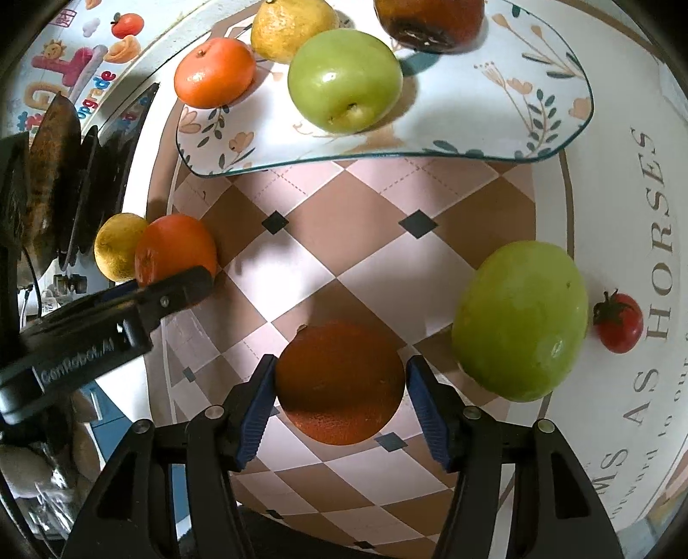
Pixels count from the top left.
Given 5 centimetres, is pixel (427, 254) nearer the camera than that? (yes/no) no
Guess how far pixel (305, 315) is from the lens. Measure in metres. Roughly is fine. It's about 0.15 metres away.
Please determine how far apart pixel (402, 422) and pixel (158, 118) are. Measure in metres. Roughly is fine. 0.39 metres
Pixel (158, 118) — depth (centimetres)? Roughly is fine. I'd estimate 21 centimetres.
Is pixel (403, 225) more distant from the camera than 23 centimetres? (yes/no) no
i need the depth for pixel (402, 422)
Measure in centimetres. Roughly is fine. Around 13 centimetres.
